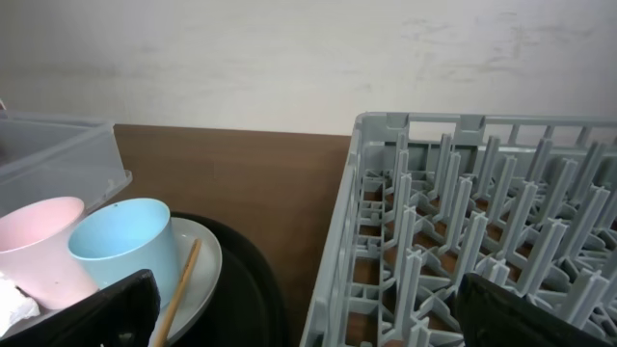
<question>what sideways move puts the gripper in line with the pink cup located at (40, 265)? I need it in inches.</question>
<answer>8.4 inches to the left.</answer>
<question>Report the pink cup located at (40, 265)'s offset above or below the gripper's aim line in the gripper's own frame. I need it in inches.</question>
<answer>3.9 inches down.</answer>
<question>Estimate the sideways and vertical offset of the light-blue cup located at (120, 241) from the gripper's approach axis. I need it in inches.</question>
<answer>6.6 inches to the left and 4.0 inches down.</answer>
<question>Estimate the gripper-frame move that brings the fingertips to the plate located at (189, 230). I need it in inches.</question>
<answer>5.4 inches to the left, 5.5 inches down and 9.0 inches forward.</answer>
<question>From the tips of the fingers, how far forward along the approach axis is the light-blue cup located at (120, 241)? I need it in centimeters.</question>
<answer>15.5 centimeters.</answer>
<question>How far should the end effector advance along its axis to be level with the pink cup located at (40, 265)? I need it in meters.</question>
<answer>0.122 meters.</answer>
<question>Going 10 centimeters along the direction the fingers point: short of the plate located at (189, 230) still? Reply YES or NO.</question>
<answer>YES.</answer>
